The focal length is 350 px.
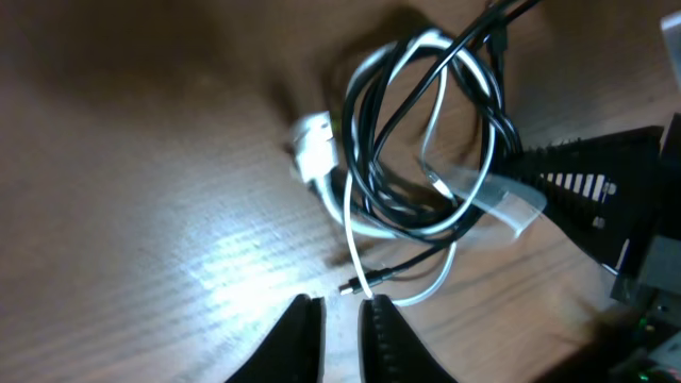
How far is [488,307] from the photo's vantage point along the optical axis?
26.6 centimetres

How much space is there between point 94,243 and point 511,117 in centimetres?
25.0

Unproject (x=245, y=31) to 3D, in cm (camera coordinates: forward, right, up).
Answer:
(16.1, -4.6, 7.5)

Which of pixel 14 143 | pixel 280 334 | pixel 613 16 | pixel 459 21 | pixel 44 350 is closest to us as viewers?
pixel 280 334

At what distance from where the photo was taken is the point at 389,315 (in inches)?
3.14

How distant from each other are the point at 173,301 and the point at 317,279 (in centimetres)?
7.8

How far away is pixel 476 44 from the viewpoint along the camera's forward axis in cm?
20.4

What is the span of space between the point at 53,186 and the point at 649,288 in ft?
0.87

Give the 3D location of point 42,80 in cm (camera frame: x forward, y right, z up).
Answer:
(13.9, -12.3, 4.6)

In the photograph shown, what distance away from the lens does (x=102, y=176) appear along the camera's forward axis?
0.15 metres

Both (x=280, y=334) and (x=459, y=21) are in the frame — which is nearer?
(x=280, y=334)

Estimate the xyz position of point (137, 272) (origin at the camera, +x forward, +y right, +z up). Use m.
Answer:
(0.170, -0.102, -0.040)

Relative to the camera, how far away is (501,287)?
26.6 cm

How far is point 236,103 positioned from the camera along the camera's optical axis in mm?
167

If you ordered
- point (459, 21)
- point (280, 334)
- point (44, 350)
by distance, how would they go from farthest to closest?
point (459, 21) → point (44, 350) → point (280, 334)

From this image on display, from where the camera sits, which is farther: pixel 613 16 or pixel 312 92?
pixel 613 16

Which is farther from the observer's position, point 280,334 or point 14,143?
point 14,143

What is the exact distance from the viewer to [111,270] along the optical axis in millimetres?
165

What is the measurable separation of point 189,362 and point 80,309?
62 millimetres

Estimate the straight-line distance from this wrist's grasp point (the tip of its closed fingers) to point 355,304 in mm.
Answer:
132

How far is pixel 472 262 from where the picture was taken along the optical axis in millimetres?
249

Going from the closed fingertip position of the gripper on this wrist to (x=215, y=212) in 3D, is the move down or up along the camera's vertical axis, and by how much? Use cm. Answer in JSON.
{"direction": "up", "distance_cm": 2.3}

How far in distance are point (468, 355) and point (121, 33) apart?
0.30m

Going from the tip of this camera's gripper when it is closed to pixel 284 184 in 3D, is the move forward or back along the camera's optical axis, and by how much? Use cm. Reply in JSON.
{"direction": "forward", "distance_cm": 9.0}

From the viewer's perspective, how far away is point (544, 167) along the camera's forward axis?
0.19 m

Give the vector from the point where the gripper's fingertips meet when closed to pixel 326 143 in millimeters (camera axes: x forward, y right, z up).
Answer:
(86, -8, 59)

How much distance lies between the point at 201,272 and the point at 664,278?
21.5 cm
